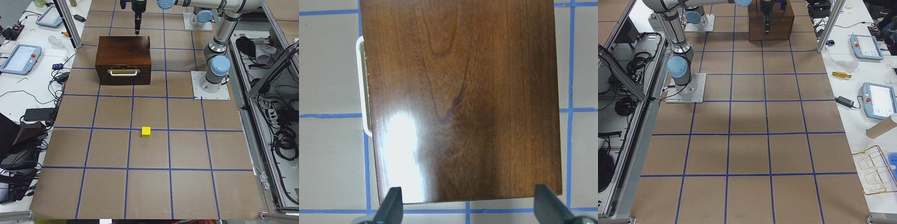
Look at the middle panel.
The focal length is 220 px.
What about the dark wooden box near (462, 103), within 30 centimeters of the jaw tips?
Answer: yep
